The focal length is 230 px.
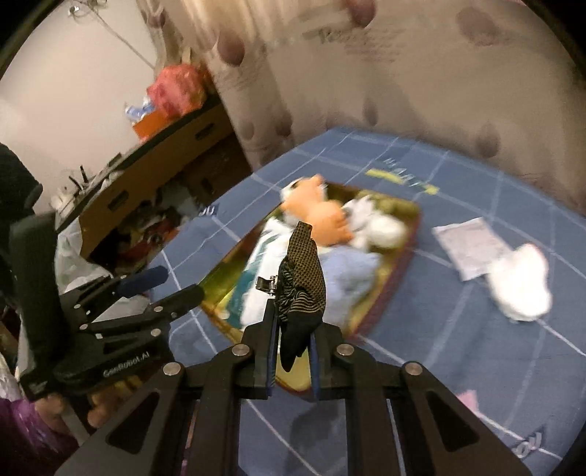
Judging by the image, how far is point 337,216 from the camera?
0.218 meters

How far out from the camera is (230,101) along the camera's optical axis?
58.4cm

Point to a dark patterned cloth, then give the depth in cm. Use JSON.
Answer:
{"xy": [303, 286], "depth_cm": 10.8}

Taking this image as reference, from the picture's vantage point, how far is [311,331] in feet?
0.308

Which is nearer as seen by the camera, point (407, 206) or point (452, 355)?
point (452, 355)

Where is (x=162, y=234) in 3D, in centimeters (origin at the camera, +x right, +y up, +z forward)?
(-60.8, 6.8, 93.4)

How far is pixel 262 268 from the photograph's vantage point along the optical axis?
235mm

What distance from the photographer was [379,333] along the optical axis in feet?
0.652

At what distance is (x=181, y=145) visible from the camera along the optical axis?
28.06 inches

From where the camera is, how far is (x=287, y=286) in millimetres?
113

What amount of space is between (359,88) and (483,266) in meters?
0.463

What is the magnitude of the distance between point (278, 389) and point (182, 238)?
345mm

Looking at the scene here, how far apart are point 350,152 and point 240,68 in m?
0.449

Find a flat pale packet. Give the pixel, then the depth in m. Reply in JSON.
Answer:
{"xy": [468, 241], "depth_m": 0.206}

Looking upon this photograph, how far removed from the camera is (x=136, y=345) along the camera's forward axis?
100 millimetres

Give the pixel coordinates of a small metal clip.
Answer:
(264, 284)

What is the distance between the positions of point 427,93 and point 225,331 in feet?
1.687

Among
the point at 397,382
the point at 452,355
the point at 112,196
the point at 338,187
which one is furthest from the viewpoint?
the point at 112,196

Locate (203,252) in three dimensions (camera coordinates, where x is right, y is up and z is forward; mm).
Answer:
(-153, -6, 371)

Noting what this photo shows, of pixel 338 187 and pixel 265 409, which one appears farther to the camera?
pixel 338 187
